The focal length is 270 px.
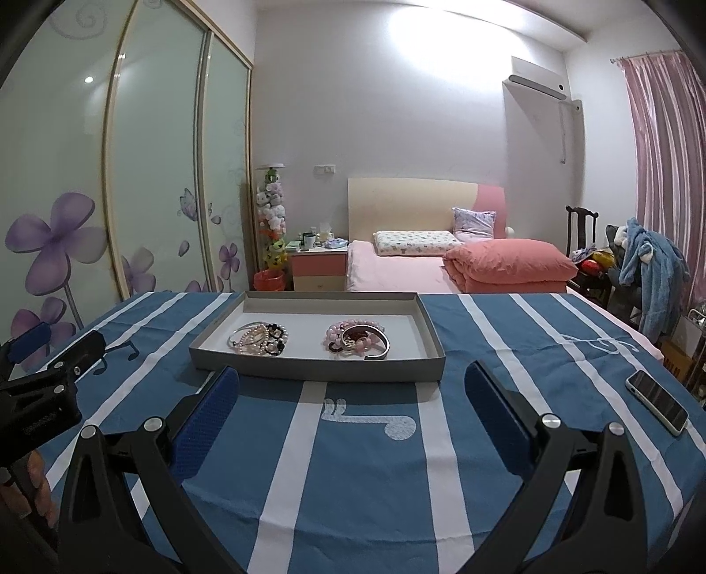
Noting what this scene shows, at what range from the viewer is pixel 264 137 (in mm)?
2121

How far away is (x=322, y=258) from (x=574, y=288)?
223.6 centimetres

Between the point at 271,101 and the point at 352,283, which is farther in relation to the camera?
the point at 271,101

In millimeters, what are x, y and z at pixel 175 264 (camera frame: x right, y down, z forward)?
(-969, -121, 1261)

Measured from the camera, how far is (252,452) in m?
0.21

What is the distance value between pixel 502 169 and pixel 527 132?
1.901 ft

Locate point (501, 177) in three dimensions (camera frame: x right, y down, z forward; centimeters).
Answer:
(144.9, -106.3, 220.7)

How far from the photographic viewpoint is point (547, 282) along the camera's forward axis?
46.90 inches

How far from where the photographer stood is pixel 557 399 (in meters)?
0.24

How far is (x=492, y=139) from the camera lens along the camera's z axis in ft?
6.86

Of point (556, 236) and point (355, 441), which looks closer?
point (355, 441)

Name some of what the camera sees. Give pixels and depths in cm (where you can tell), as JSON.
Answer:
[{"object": "phone", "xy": [658, 401]}, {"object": "wide open silver cuff", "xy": [375, 349], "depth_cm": 37.6}]

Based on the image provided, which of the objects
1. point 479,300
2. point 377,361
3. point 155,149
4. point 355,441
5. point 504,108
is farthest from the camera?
point 504,108

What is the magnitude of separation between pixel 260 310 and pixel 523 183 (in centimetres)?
278.1

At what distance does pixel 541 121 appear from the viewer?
1.97m

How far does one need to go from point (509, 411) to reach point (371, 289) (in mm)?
1344

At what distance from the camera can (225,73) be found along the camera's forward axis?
1.43m

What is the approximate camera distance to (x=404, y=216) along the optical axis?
2.29 meters
